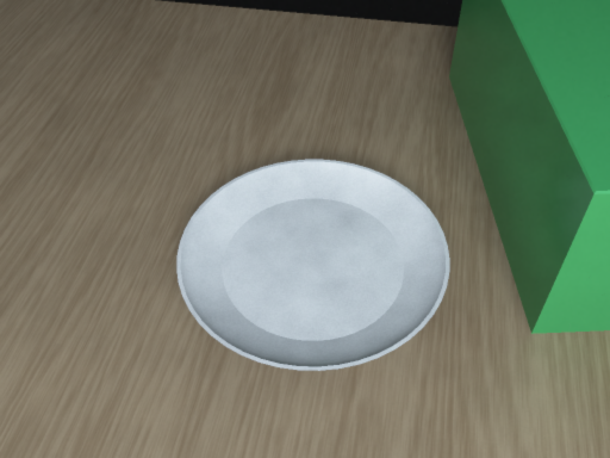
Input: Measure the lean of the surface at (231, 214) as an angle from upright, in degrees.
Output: 66
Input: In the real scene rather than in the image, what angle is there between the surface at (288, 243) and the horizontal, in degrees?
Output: 0
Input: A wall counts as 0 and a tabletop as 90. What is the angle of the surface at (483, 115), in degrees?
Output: 0
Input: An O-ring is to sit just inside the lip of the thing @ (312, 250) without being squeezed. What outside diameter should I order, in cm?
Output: 13
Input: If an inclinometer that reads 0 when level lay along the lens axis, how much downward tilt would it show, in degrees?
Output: 48
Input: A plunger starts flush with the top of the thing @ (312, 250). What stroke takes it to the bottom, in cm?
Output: 1
